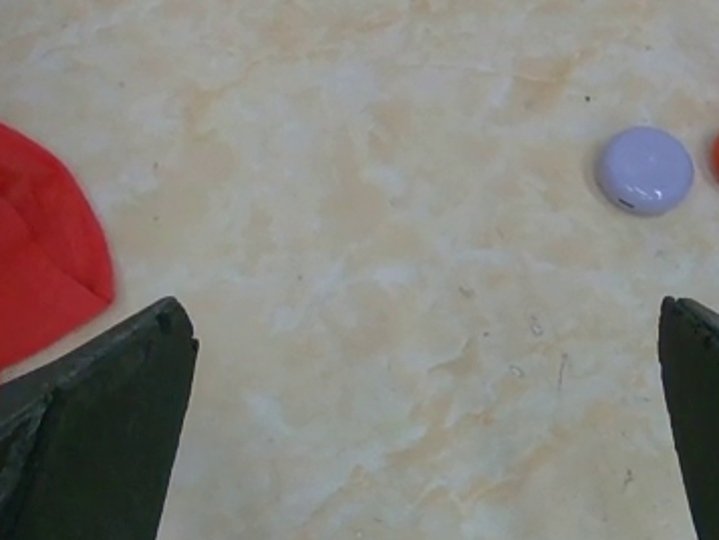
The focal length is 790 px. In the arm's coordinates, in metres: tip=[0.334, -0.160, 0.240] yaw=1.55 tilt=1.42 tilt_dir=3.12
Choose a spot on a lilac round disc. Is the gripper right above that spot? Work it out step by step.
Lilac round disc: pixel (643, 168)
Where the gripper would land: (413, 532)
Gap right in the image ≈ 0.116 m
Gap up in the image ≈ 0.175 m
Image right, in the arm's axes = (cos(yaw), sin(yaw)) = (cos(1.55), sin(1.55)) = (0.021, 1.000)
Image up, in the arm's axes = (-sin(yaw), cos(yaw)) = (-1.000, 0.021)
Move = gap right × image right + gap up × image up = 0.116 × (0.021, 1.000) + 0.175 × (-1.000, 0.021) = (-0.173, 0.120) m
Goal = tip + move = (0.334, -0.160) + (-0.173, 0.120) = (0.161, -0.040) m
Distance to move = √((-0.173)² + 0.120²) = 0.211 m
Lined up (within 0.02 m)? 0.211 ≥ 0.02, so no
